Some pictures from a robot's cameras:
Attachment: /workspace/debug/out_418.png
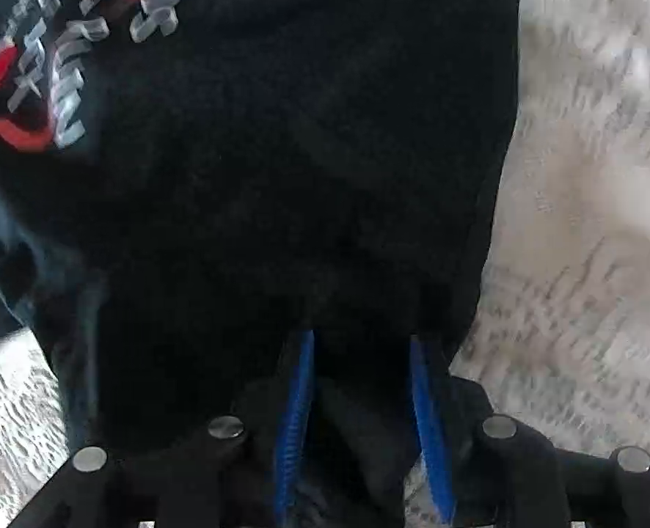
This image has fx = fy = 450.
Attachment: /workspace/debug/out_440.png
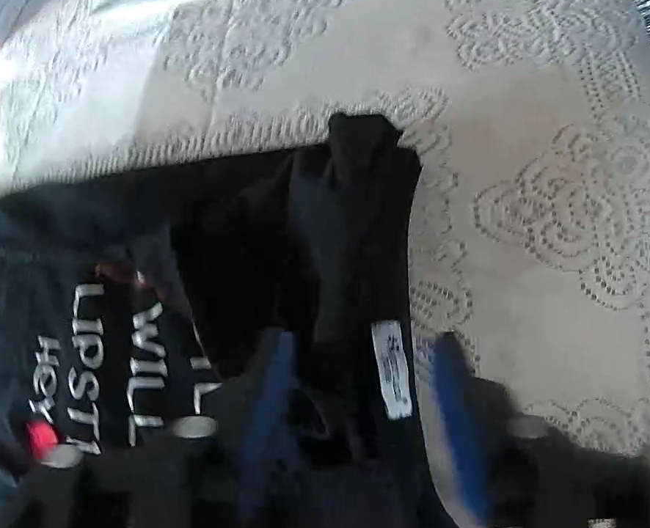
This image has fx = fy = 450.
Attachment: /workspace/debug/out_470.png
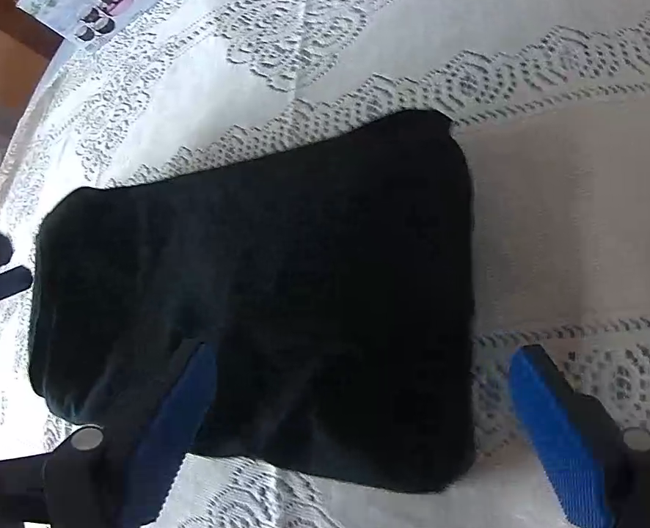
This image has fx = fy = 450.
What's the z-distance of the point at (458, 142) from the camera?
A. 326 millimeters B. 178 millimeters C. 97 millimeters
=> B.
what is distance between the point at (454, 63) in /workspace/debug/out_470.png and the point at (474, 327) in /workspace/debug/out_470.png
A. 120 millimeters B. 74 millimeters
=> A.
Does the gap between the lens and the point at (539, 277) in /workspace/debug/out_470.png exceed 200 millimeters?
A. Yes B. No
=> B.
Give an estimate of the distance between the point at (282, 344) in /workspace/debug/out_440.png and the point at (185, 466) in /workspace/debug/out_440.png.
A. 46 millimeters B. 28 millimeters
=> A.
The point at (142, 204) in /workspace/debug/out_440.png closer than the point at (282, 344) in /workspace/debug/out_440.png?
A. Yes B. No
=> B.
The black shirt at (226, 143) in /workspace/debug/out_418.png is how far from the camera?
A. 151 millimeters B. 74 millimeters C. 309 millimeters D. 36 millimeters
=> A.
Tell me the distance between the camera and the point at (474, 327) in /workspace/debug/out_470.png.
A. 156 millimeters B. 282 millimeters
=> A.
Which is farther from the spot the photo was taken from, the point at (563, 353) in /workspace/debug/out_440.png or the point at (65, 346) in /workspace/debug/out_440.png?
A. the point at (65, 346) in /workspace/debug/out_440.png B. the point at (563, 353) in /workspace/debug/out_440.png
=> A.
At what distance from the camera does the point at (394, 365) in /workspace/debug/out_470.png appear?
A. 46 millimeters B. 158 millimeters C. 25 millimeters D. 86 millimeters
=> B.
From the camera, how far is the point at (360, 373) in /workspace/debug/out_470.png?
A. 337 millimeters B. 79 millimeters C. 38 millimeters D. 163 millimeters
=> D.
